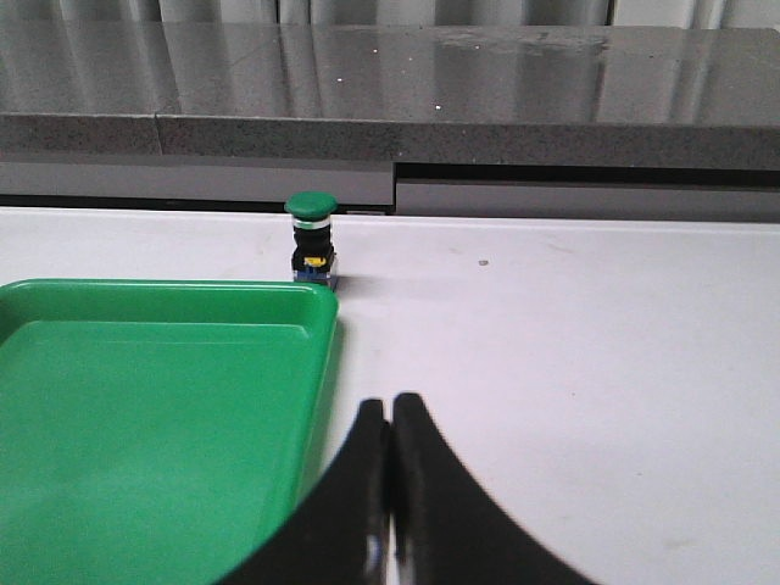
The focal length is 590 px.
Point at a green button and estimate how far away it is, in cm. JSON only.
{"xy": [310, 206], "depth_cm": 43.5}
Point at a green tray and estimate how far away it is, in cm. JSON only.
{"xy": [159, 401], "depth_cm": 37.0}
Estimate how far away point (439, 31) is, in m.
1.01
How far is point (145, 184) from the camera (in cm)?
61.1
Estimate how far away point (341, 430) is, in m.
0.35
